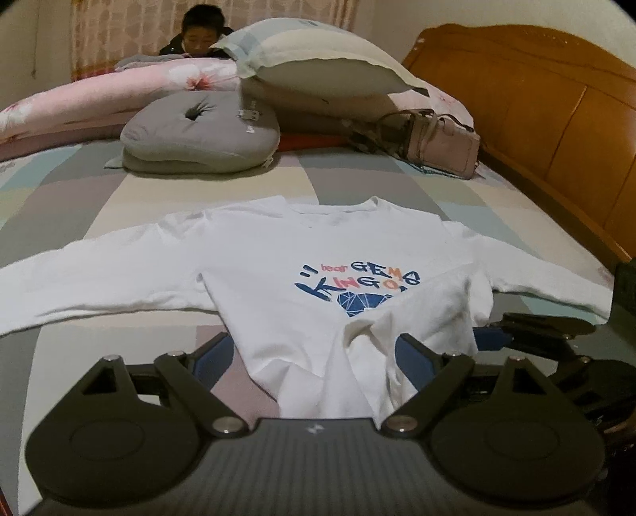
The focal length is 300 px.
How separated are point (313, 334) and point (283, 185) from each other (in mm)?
300

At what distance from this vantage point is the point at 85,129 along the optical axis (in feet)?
1.860

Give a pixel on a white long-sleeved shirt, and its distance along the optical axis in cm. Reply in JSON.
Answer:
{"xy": [302, 254], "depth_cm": 34.7}

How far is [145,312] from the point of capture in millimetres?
251

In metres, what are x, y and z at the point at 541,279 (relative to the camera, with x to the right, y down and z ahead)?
(0.380, 0.020, 0.388)

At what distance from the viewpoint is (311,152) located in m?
0.627

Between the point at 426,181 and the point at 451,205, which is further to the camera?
the point at 426,181

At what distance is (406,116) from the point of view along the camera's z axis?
0.703 metres

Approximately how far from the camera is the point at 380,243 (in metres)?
0.386

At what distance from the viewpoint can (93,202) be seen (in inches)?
14.70

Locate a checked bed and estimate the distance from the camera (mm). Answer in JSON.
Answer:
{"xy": [119, 191], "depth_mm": 407}

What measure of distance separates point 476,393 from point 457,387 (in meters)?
0.018

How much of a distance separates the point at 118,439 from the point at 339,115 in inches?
31.93

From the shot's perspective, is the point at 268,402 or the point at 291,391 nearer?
the point at 291,391

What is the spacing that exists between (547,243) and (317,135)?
621 millimetres

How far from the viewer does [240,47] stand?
609 millimetres

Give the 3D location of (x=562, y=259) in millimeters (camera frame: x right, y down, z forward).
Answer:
(534, -17, 470)

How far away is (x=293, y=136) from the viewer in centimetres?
66.8

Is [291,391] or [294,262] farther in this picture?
[294,262]
